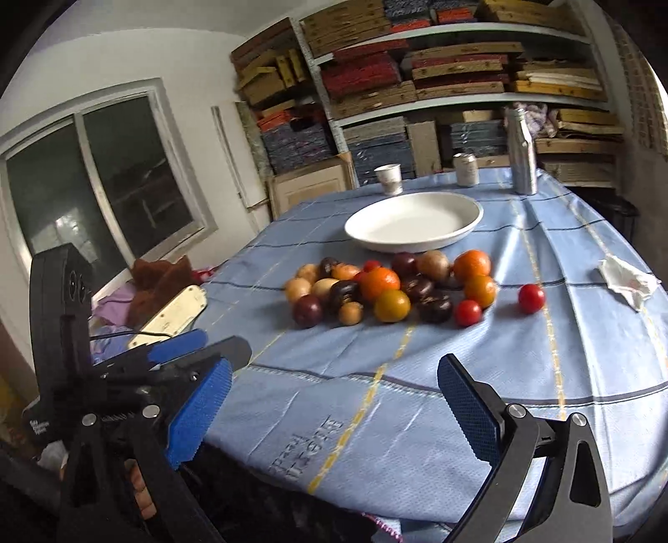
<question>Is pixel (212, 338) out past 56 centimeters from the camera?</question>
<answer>No.</answer>
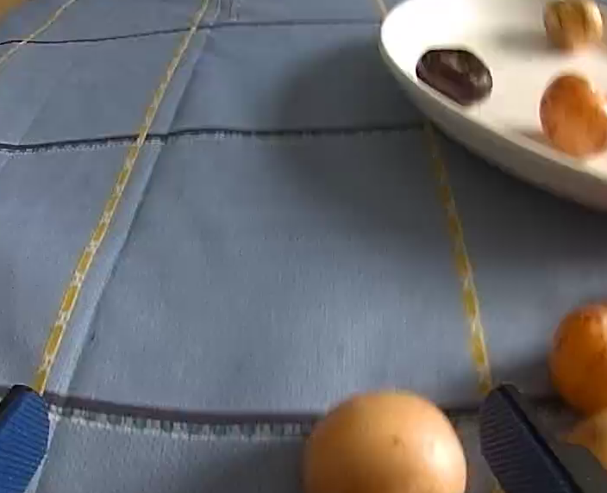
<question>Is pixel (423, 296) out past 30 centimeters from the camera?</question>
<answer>No.</answer>
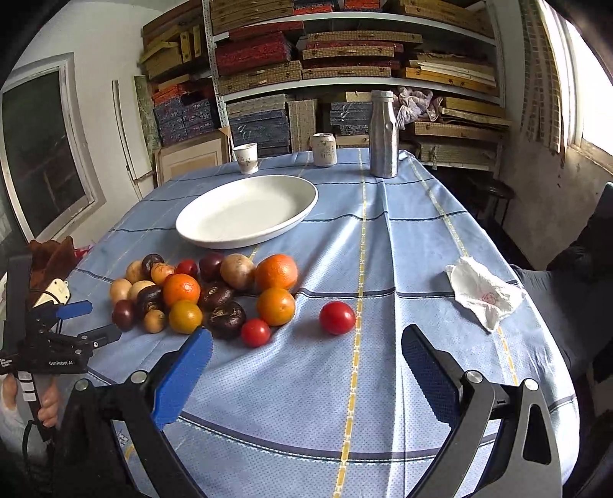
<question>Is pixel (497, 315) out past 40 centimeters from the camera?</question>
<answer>No.</answer>
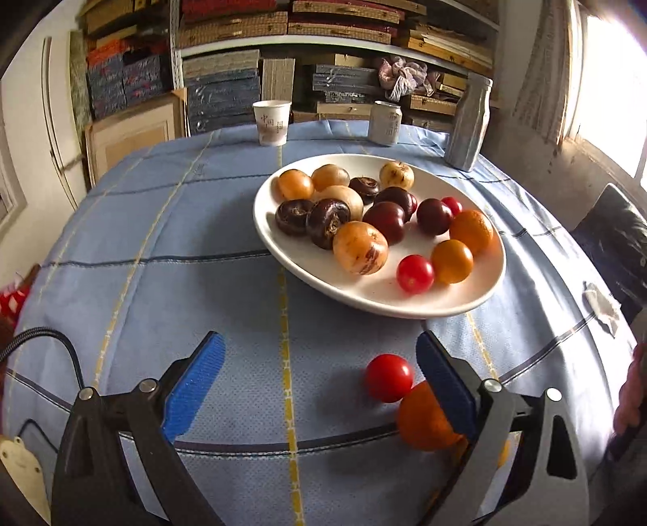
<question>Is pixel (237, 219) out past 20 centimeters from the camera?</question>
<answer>Yes.</answer>
